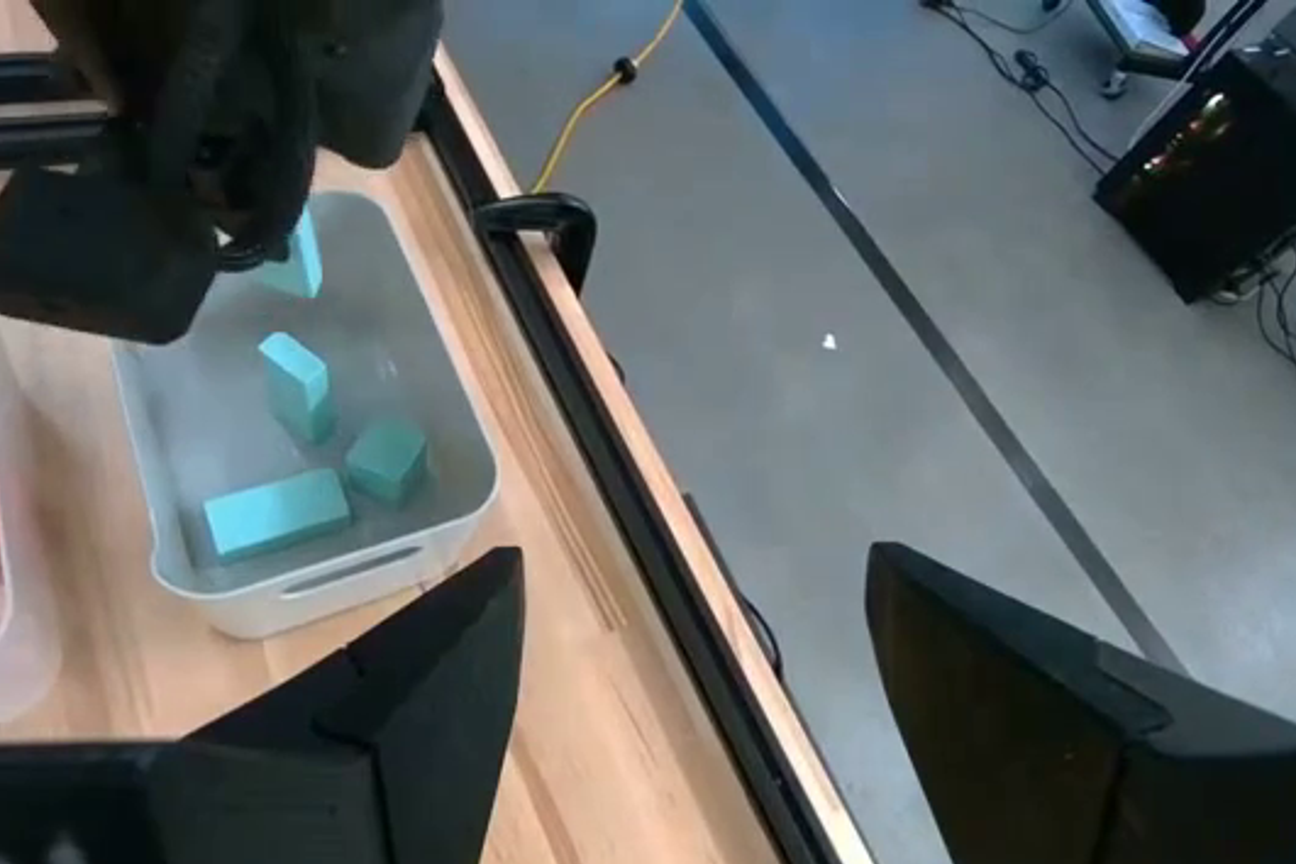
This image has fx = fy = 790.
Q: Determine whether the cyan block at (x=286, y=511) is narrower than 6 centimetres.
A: yes
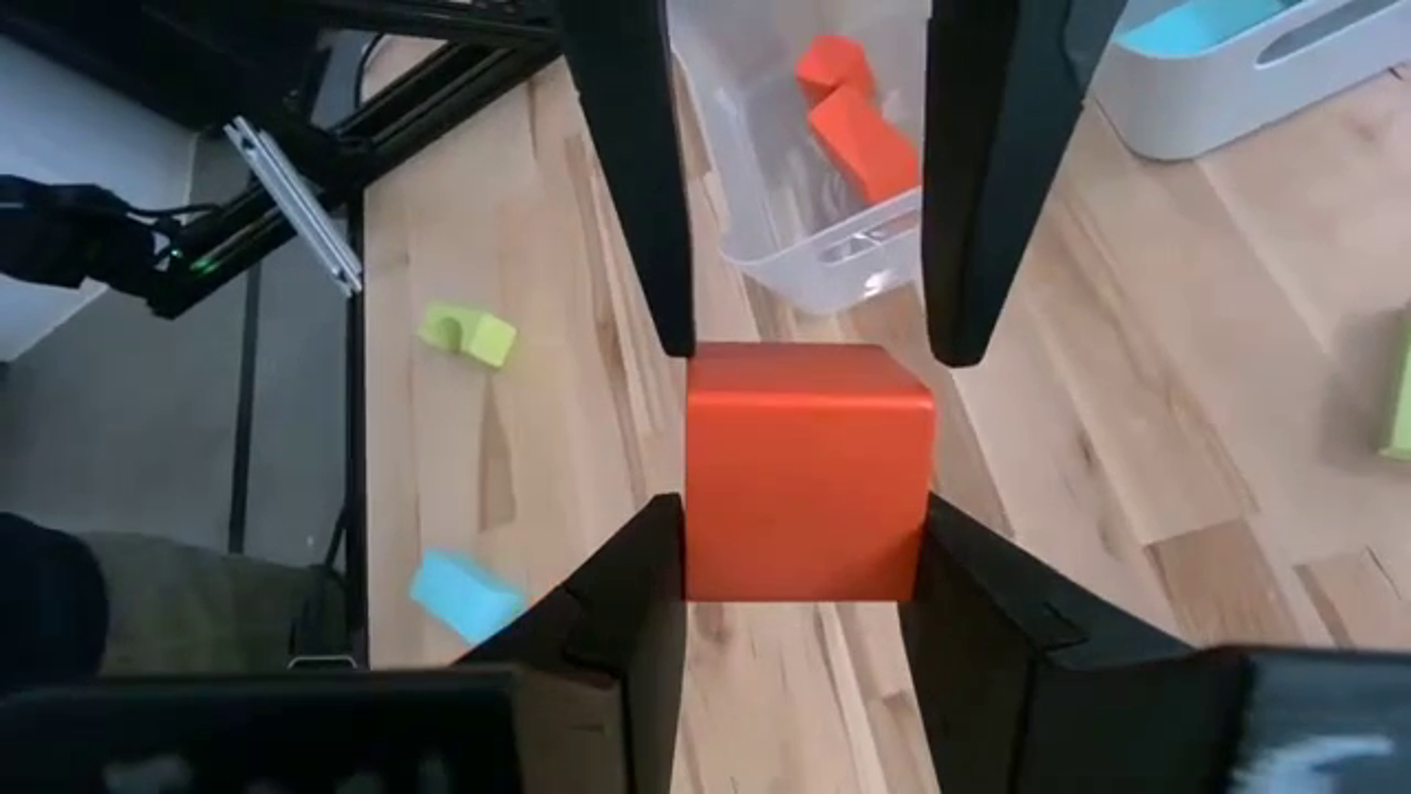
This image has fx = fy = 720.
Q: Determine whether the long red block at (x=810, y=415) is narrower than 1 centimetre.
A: no
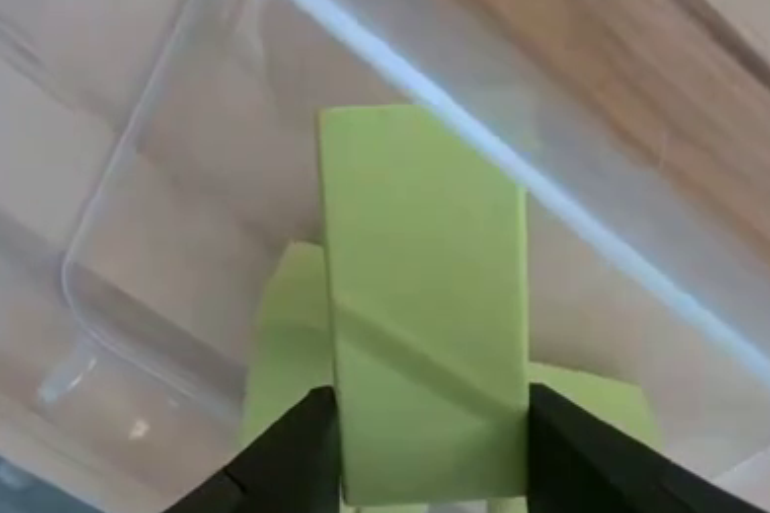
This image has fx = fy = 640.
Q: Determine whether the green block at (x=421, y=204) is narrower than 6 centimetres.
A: yes
